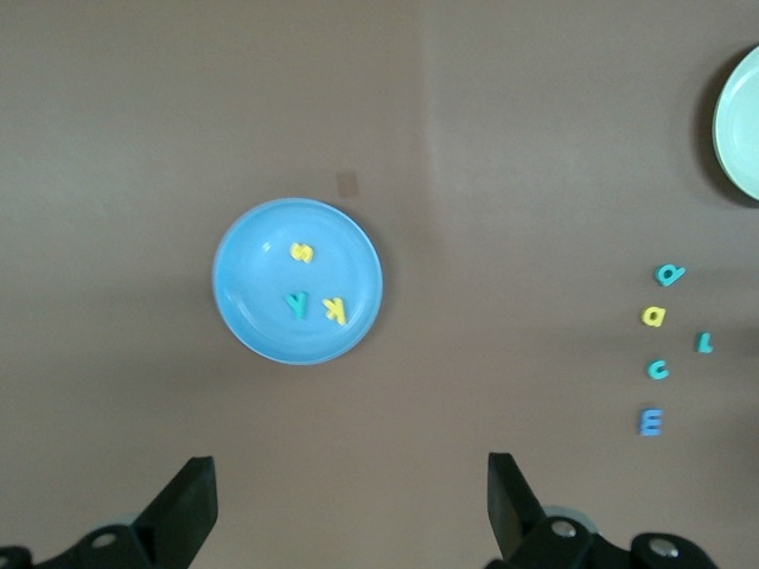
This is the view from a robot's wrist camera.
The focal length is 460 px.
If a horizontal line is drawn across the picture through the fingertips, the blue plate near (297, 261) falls above it.
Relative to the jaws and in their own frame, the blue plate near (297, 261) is 3.7 in to the left, 2.4 in up and 15.8 in forward.
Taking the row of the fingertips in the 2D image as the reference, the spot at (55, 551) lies below it.
